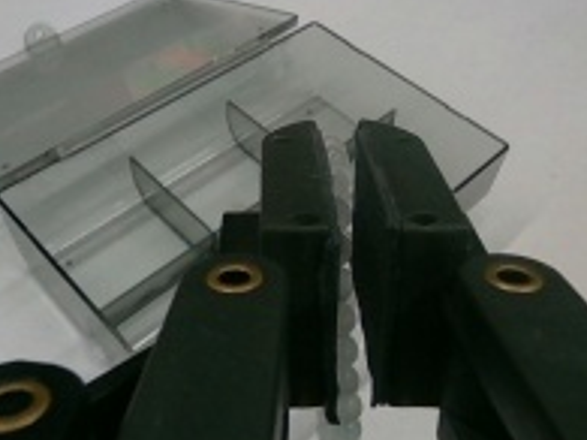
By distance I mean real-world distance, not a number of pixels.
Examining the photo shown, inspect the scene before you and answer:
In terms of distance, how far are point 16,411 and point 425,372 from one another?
0.052m

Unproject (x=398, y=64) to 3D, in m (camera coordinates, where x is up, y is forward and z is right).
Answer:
(0.094, 0.394, 0.064)

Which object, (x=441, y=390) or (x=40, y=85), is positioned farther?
(x=40, y=85)

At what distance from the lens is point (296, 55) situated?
34.6 centimetres

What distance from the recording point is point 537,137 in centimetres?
36.2

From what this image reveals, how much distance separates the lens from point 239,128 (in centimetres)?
33.0

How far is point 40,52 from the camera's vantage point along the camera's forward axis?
1.232 feet

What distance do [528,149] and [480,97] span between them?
0.149 feet

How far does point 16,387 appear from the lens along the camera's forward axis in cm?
6.4

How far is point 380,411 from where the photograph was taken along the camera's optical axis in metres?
0.256

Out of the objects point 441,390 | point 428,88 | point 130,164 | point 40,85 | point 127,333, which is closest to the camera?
point 441,390

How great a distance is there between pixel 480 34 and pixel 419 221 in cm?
36.7

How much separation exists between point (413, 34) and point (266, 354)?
381 mm

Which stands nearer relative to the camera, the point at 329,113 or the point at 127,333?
the point at 127,333

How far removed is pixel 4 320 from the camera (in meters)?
0.271

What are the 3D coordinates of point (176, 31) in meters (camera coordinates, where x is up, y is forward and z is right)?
(0.115, 0.395, -0.072)

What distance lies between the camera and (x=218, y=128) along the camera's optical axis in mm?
333

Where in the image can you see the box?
[91, 299]
